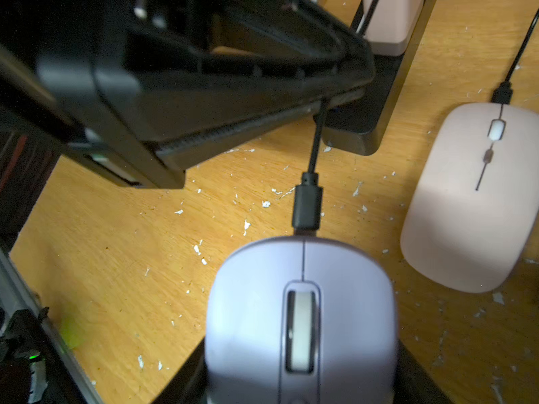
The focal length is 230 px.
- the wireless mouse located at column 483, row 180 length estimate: 10.7 centimetres.
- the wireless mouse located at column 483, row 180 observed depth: 13.0 centimetres.
